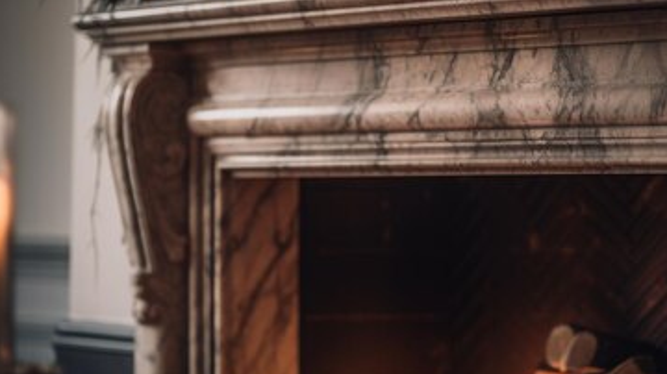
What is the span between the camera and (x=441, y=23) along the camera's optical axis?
3.13 metres

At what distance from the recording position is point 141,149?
3673 millimetres

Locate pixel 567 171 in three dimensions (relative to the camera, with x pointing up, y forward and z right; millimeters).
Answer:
(29, 2978, 430)

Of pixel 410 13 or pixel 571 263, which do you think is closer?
pixel 410 13

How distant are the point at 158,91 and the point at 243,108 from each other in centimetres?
22

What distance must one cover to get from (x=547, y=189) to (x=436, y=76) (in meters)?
0.65

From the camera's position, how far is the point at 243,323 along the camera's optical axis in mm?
3765

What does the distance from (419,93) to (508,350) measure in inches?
33.7

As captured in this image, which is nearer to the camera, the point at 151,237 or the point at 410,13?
the point at 410,13

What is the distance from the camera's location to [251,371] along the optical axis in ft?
12.4

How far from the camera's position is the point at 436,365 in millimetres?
3884

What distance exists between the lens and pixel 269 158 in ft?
11.8

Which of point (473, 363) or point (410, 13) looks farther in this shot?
point (473, 363)

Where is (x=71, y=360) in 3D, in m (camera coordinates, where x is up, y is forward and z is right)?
(-0.45, 4.23, -0.67)

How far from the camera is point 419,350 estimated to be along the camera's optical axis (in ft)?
12.7

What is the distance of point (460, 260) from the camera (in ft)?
12.7

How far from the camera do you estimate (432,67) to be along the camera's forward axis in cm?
319

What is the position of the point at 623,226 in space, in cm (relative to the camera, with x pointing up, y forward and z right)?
(-9, 356, 64)

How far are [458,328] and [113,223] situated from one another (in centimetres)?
93

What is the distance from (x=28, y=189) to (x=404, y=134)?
1.78 meters

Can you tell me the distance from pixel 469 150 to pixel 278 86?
57cm
